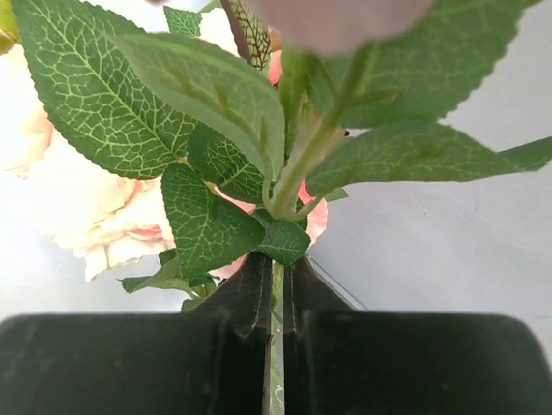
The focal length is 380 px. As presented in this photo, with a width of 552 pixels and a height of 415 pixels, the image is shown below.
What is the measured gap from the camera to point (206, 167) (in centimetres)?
10.2

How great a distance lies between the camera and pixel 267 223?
4.30 inches

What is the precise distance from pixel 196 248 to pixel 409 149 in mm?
57

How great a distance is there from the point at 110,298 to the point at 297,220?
1.500 feet

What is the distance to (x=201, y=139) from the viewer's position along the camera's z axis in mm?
98

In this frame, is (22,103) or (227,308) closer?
(227,308)

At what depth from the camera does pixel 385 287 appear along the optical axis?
1.614 feet

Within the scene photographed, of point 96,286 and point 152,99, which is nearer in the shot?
point 152,99

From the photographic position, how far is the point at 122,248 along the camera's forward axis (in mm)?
174

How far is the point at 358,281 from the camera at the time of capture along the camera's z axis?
1.791ft

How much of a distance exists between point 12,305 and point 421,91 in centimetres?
48.7

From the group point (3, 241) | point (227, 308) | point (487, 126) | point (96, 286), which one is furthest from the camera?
point (96, 286)

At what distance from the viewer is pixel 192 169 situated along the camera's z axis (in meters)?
0.103

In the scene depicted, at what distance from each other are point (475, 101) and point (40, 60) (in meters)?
0.257

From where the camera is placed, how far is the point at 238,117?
0.263 ft

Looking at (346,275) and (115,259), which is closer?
(115,259)

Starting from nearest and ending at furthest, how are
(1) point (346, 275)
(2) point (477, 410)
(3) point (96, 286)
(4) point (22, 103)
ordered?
(2) point (477, 410) → (4) point (22, 103) → (3) point (96, 286) → (1) point (346, 275)

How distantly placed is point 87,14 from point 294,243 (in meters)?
0.075

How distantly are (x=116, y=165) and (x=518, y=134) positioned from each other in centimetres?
24.8

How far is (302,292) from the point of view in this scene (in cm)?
9.5

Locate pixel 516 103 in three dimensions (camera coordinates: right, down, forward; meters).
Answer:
(0.151, -0.065, 0.231)

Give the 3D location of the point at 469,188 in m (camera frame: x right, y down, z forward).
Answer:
(0.155, -0.016, 0.299)

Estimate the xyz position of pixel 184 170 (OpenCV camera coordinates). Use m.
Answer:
(-0.024, -0.010, 0.101)
